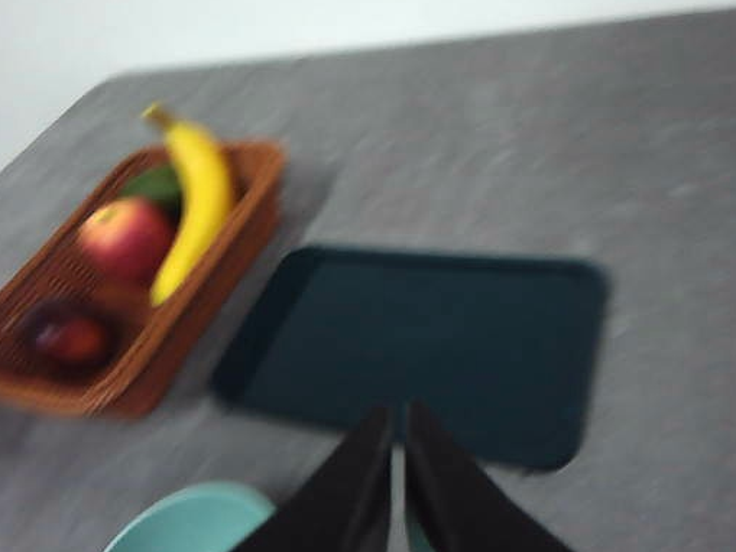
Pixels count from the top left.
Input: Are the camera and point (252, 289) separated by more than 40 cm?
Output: Yes
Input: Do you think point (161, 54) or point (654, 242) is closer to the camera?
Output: Point (654, 242)
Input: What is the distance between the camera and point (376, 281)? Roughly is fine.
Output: 51 cm
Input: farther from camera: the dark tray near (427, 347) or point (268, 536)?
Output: The dark tray near (427, 347)
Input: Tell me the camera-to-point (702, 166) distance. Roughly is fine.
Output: 48 cm
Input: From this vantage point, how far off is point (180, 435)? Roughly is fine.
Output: 47 cm
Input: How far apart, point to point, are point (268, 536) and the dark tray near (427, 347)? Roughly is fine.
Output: 37 cm
